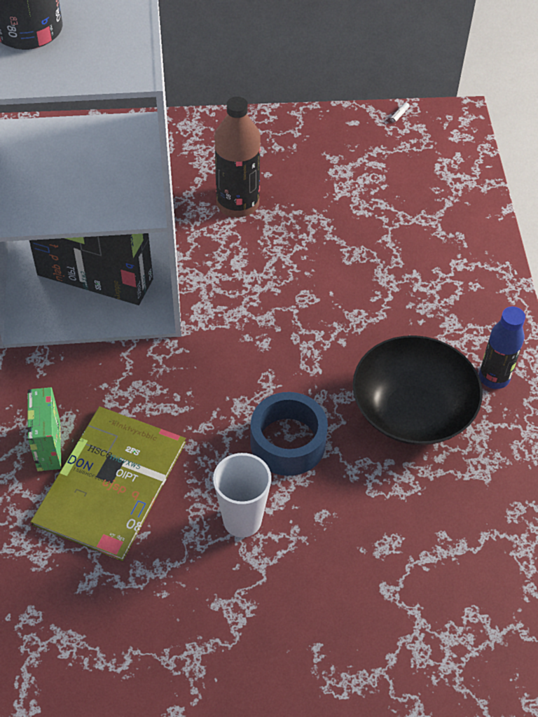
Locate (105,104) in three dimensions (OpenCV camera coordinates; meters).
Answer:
(-0.305, -0.474, 2.126)

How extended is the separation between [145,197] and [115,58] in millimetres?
224

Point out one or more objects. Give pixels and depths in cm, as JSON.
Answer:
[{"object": "bowl", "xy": [417, 390], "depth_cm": 157.0}]

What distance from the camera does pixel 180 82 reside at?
2096 mm

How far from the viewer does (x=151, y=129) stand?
1533 millimetres

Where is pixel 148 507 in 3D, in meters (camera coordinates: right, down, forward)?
(-0.154, 0.191, 1.451)

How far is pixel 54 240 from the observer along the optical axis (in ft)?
5.202

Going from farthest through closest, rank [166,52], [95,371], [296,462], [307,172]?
1. [166,52]
2. [307,172]
3. [95,371]
4. [296,462]

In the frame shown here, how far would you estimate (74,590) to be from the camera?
1.395 metres

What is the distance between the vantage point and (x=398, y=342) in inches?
61.55

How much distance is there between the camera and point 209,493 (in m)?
1.476

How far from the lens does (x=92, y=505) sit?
145.1 cm

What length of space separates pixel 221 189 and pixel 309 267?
17.9cm

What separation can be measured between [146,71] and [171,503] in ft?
1.784

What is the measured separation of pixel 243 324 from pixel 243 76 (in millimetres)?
657

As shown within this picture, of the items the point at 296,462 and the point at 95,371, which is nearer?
the point at 296,462

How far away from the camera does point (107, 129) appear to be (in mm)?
1532

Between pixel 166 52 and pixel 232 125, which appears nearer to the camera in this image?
pixel 232 125
